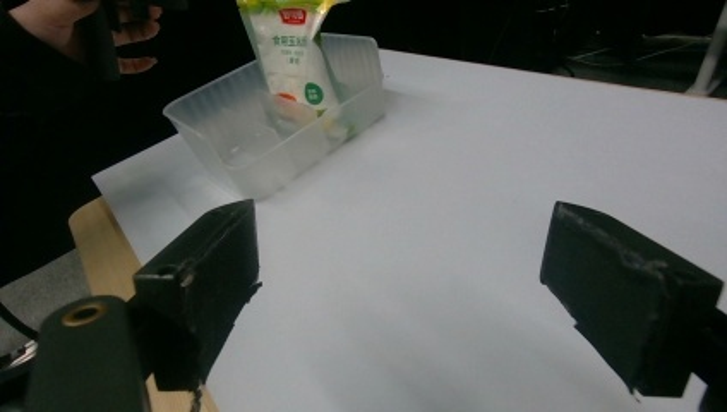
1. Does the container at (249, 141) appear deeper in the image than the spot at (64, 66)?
yes
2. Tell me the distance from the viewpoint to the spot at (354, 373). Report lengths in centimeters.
I'd estimate 23.9 centimetres.
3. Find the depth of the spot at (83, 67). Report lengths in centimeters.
About 36.2 centimetres from the camera.
